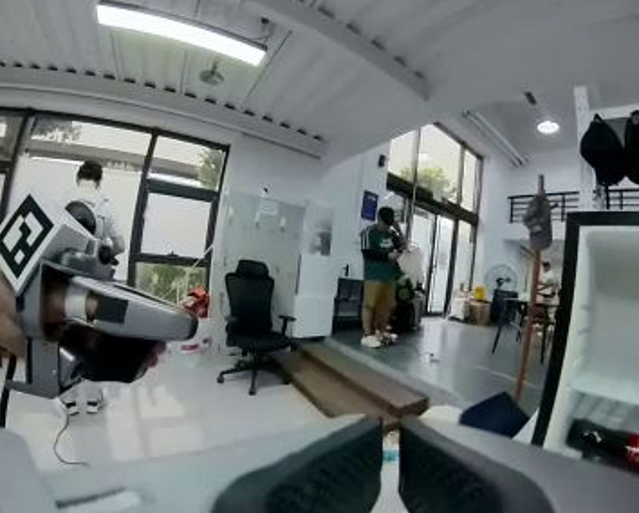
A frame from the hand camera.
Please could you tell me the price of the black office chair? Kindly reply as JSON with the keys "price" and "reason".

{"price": null, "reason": "The price of the chair can't be told from the photo."}

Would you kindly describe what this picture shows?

A wide-angle view past two dark gripper fingers shows a room with a black office chair, a few people standing about, wooden steps, and a handheld device with a black-and-white square marker on the left.

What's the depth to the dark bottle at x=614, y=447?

0.22 m

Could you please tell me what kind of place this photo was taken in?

It is a bright indoor workspace with white walls, large windows and a pale, shiny floor.

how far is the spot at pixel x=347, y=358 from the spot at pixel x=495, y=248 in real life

4.65 m

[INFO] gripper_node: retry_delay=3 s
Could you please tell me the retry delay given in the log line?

It is 3 s.

